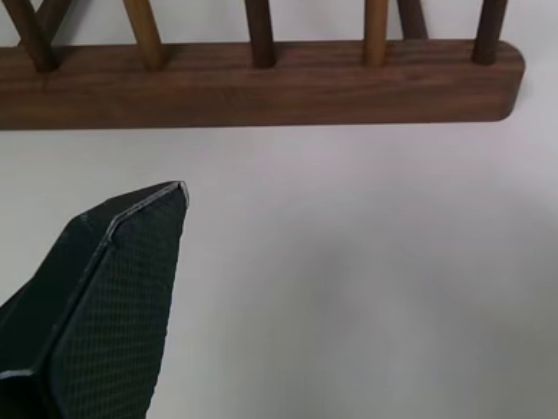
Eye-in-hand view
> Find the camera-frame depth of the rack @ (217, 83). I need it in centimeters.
18.2
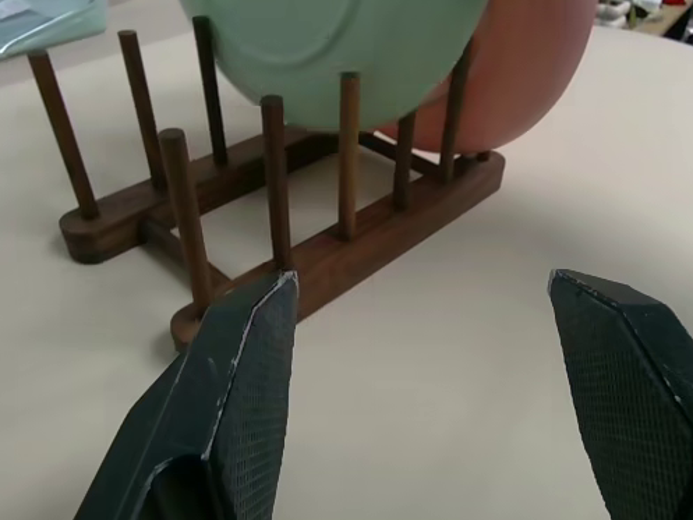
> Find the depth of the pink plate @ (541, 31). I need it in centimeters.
23.0
